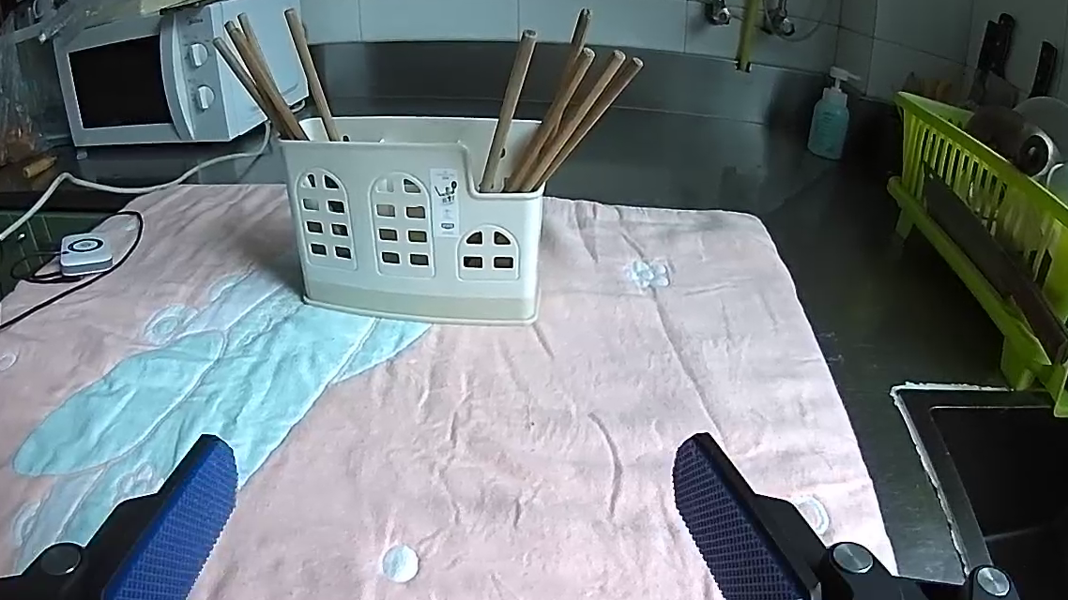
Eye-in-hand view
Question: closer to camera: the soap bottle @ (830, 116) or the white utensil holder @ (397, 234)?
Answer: the white utensil holder

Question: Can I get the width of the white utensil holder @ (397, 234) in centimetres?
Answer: approximately 18.9 centimetres

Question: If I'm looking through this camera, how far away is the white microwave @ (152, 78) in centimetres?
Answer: approximately 88.1 centimetres

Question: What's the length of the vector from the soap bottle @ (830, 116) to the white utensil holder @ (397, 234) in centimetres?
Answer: approximately 84.6 centimetres

